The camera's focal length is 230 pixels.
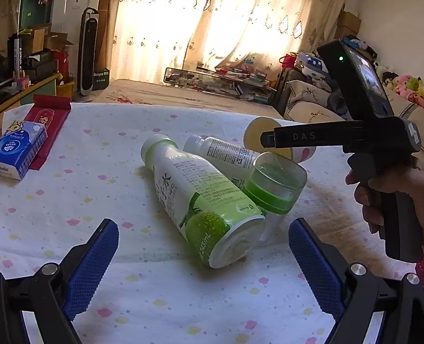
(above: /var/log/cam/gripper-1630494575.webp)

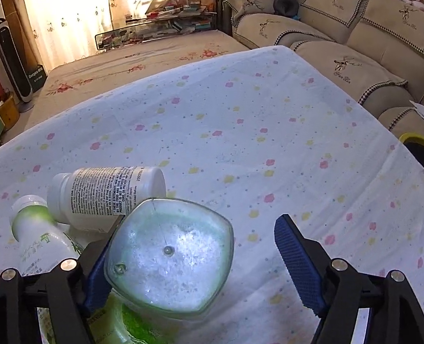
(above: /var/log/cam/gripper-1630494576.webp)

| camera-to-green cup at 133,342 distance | 7 cm |
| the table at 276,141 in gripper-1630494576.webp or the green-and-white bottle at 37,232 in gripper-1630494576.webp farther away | The table |
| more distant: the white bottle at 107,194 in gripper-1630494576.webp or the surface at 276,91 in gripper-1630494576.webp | The surface at 276,91 in gripper-1630494576.webp |
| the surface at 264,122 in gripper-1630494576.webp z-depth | 24 cm |
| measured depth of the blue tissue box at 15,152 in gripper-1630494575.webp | 17 cm |
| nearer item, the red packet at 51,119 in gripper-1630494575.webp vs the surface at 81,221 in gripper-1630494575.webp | The surface at 81,221 in gripper-1630494575.webp |
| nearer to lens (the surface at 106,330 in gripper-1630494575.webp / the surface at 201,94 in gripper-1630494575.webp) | The surface at 106,330 in gripper-1630494575.webp |
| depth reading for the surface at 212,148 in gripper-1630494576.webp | 21 cm |
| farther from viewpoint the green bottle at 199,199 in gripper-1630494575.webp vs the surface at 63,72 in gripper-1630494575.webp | The surface at 63,72 in gripper-1630494575.webp |
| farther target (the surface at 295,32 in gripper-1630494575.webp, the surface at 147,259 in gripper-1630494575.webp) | The surface at 295,32 in gripper-1630494575.webp |
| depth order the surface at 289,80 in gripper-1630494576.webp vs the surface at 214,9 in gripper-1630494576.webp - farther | The surface at 214,9 in gripper-1630494576.webp |
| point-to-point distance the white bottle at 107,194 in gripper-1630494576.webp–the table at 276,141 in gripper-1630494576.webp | 16 cm |
